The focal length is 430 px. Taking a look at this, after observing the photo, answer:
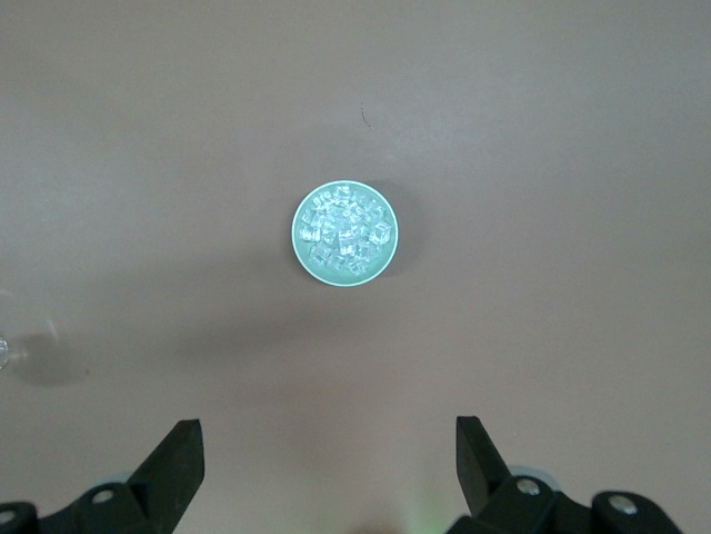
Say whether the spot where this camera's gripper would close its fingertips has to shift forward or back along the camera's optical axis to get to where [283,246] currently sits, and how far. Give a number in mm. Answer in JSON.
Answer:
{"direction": "forward", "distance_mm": 433}

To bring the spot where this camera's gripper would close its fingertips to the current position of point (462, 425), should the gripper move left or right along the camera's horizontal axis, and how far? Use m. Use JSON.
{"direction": "right", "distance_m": 0.045}

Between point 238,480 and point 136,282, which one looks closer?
point 136,282

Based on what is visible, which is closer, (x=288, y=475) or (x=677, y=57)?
(x=677, y=57)

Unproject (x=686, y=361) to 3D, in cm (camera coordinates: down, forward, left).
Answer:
(13.6, 62.8, -48.4)

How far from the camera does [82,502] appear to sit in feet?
0.33

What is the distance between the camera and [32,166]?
1.888ft

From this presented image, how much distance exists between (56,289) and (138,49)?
0.35m

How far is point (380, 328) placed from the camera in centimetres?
62.0

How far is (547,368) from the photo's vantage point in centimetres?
63.1

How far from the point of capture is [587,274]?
0.60 m

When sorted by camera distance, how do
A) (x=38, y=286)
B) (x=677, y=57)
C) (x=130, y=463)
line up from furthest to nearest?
(x=130, y=463) → (x=38, y=286) → (x=677, y=57)

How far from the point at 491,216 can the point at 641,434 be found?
0.42 metres

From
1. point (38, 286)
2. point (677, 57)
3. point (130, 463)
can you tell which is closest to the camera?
point (677, 57)

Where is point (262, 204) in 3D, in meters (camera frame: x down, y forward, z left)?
(-0.088, 0.585, 0.130)

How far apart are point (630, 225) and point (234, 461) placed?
2.215ft

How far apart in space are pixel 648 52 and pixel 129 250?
0.74 meters

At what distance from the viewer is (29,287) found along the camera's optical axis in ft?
2.00

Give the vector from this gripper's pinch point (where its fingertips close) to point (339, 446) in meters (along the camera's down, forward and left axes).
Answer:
(0.214, 0.495, 0.018)

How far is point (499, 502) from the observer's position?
0.325 feet

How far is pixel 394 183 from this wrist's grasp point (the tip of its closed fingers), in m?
0.45

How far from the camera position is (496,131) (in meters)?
0.56

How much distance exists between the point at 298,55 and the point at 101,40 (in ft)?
0.83

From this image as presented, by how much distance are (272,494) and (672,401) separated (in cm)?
63.0

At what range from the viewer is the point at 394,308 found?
24.14 inches

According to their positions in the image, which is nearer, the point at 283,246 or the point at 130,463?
the point at 283,246

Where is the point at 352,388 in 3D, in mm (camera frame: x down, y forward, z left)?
(178, 639, 8)
